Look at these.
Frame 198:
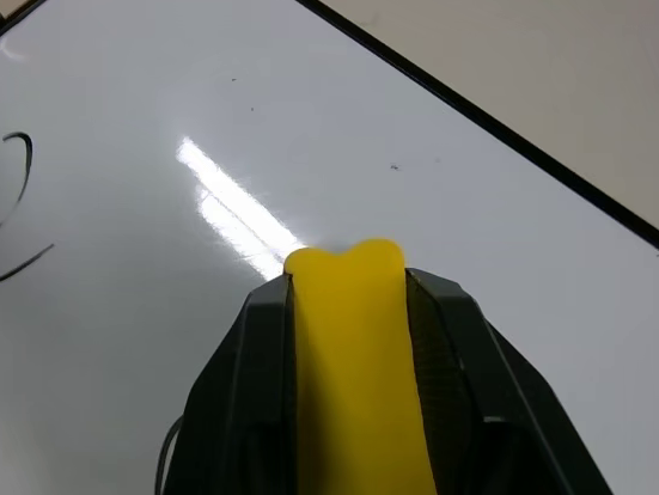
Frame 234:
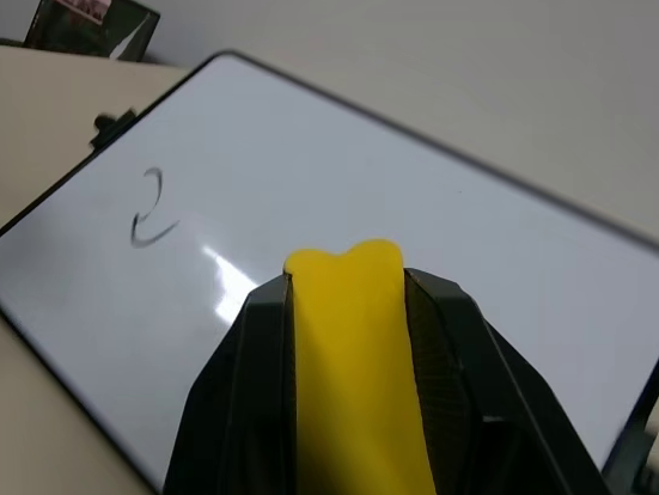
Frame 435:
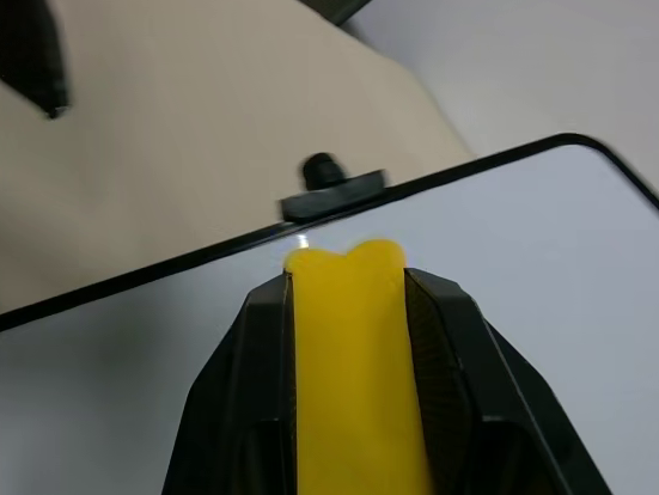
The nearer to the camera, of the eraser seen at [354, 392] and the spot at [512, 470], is the spot at [512, 470].
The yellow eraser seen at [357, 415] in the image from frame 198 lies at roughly 87 mm from the camera.
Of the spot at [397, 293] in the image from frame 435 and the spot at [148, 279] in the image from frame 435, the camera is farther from the spot at [148, 279] in the image from frame 435.
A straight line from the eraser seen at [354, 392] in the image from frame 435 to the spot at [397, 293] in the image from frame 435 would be 24 mm long.
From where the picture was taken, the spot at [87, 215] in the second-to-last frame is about 236 mm away.
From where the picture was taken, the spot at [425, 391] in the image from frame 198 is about 84 mm away.
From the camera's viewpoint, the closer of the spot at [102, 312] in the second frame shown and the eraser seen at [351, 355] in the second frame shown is the eraser seen at [351, 355] in the second frame shown.
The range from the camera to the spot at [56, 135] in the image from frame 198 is 143 mm.
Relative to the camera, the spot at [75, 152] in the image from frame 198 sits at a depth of 141 mm.
